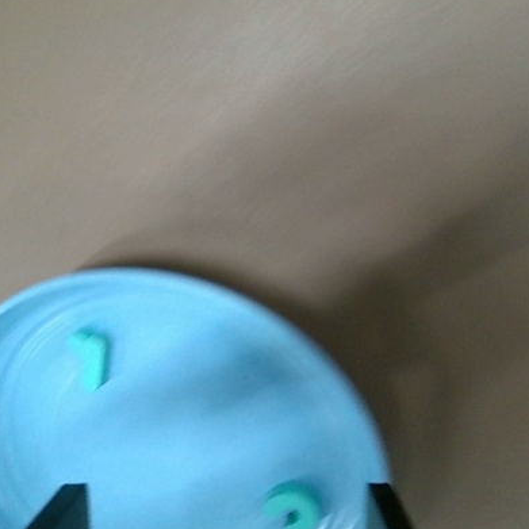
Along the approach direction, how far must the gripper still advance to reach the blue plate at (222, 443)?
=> 2.6 inches
